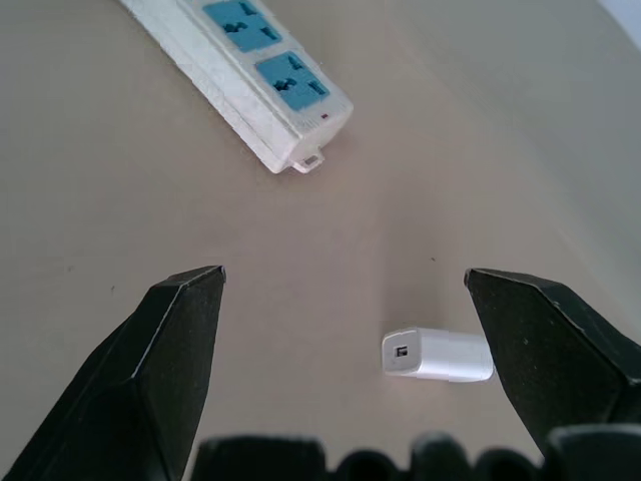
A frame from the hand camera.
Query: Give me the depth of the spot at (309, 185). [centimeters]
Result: 25.6
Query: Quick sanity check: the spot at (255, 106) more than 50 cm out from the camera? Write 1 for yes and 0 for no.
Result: 0
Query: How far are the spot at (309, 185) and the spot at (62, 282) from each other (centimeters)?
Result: 14.7
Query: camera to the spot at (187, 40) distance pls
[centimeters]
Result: 22.1
